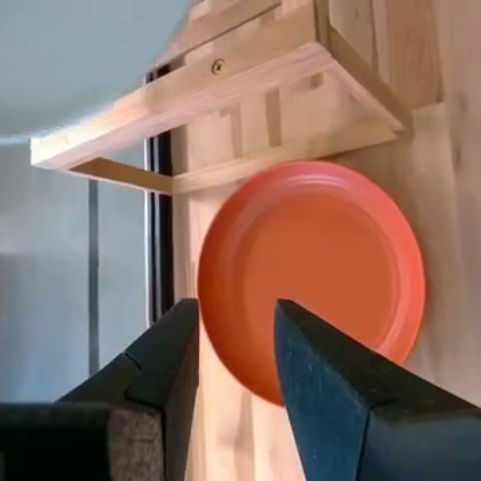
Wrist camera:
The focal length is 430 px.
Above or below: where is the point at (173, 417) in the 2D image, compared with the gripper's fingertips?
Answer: below
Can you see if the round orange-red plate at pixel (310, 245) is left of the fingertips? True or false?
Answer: false
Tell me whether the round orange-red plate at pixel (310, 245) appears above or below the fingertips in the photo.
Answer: above
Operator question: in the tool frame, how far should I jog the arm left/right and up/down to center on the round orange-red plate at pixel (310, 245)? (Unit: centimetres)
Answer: right by 8.0, down by 6.9
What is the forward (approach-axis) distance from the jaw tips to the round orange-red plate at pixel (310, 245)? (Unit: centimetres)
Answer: 24.6
